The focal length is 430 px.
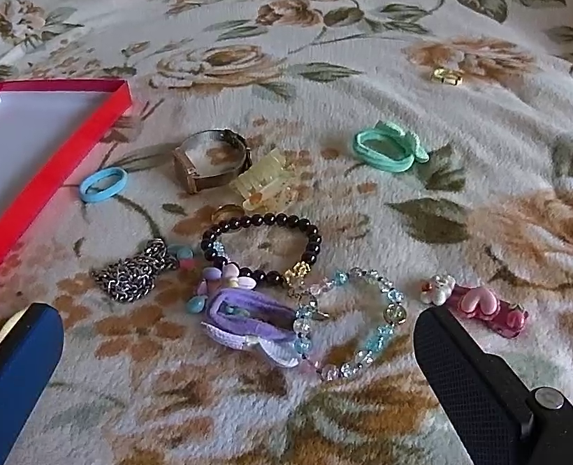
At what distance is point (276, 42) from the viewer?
460mm

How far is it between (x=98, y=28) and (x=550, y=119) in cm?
61.2

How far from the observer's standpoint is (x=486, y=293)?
0.205 metres

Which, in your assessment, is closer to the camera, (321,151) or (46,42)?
(321,151)

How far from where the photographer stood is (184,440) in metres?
0.174

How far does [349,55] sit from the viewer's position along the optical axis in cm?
42.8

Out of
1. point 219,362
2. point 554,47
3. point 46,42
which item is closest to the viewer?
point 219,362

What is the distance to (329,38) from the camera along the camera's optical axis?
45.8cm

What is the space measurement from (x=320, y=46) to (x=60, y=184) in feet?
1.015

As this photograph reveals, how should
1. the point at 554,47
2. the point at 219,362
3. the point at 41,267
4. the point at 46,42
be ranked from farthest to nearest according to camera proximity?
the point at 46,42 > the point at 554,47 > the point at 41,267 > the point at 219,362

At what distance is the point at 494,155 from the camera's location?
29.7 centimetres

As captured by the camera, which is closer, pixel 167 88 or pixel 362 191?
pixel 362 191

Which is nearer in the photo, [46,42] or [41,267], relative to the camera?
[41,267]

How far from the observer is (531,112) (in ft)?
1.085

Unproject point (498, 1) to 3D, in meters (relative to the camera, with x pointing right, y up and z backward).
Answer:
(0.319, 0.319, -0.502)

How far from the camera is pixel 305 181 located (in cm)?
29.9

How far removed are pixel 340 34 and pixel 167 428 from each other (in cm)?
44.6

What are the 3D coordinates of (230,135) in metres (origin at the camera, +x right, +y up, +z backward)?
(-0.045, 0.079, -0.340)

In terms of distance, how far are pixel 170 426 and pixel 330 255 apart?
13.0cm

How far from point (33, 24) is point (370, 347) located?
0.685m

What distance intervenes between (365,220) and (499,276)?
0.090 m

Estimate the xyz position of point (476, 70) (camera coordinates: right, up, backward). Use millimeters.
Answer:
(200, 159, -391)

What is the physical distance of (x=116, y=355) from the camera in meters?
0.205
